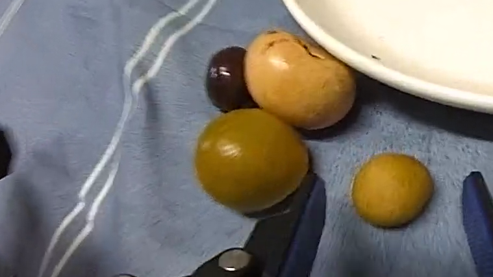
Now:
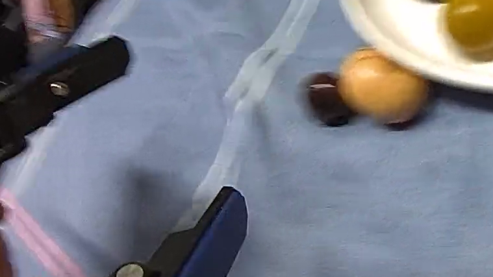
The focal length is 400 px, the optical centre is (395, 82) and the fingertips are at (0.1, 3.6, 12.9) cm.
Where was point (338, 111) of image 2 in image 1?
[240, 105]
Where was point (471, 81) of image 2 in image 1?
[421, 84]
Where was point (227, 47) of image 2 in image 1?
[138, 9]
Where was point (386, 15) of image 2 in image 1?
out of view
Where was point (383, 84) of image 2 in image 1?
[300, 78]
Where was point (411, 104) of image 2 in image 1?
[336, 106]
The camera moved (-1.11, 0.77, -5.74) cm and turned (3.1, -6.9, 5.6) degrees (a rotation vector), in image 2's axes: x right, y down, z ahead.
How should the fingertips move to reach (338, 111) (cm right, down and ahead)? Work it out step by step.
In image 1: (240, 105)
Lens distortion: too large to triangulate
Depth ≈ 22.0 cm
Right of the camera = (x - centre x) * depth / focal length = (338 - 395) * 22.0 / 400 = -3.1 cm
Down from the camera = (y - centre y) * depth / focal length = (111 - 82) * 22.0 / 400 = 1.6 cm
From the fingertips = (right, down, depth) - fingertips = (-3.1, 1.6, 22.0) - (0.1, 3.6, 12.9) = (-3.2, -2.0, 9.1) cm
Between the fingers? no
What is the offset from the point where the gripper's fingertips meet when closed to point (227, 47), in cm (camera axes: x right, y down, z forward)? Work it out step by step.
In image 1: (138, 9)
Lens distortion: too large to triangulate
Depth ≈ 29.6 cm
Right of the camera ≈ -13.3 cm
Down from the camera ≈ -2.8 cm
From the fingertips = (right, down, depth) - fingertips = (-13.3, -2.8, 29.6) - (0.1, 3.6, 12.9) = (-13.4, -6.4, 16.7) cm
Between the fingers? no
